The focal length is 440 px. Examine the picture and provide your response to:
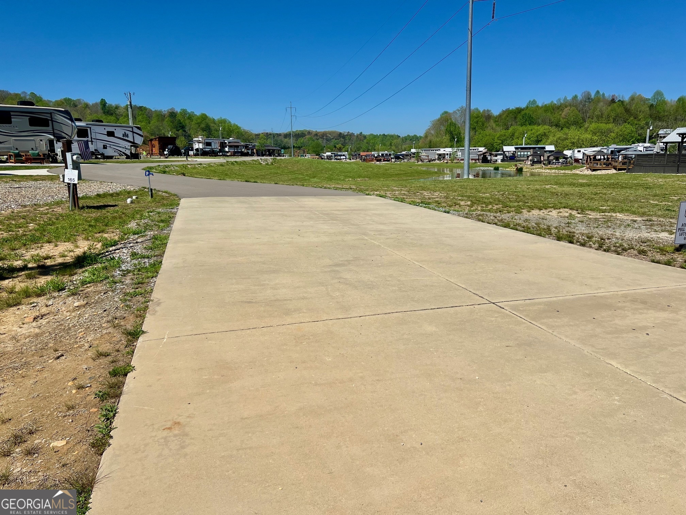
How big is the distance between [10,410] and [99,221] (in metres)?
8.93

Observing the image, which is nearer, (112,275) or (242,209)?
(112,275)

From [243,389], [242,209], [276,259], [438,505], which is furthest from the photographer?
[242,209]

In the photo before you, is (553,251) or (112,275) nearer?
(112,275)

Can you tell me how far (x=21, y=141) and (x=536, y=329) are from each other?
148 ft

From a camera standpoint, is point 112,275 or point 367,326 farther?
point 112,275

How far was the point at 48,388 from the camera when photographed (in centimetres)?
324

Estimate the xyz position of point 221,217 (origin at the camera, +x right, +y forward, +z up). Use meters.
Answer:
(-2.99, 10.88, 0.97)

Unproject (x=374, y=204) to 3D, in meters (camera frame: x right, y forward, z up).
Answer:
(1.01, 14.29, 1.69)

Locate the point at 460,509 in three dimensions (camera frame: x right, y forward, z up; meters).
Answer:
(0.57, 2.14, -1.21)

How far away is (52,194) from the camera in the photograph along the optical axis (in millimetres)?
16641

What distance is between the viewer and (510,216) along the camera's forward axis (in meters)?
12.3

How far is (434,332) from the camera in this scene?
414 cm

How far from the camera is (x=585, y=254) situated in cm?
739

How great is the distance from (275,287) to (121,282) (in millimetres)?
2113

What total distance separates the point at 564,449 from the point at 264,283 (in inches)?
152

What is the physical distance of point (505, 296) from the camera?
5.16 m

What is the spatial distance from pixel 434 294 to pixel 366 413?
2.59m

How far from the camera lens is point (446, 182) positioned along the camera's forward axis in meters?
29.0

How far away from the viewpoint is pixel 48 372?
11.4 ft

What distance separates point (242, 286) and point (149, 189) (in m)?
12.2

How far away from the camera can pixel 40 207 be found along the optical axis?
13320 mm

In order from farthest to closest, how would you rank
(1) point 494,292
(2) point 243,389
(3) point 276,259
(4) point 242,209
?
(4) point 242,209 → (3) point 276,259 → (1) point 494,292 → (2) point 243,389
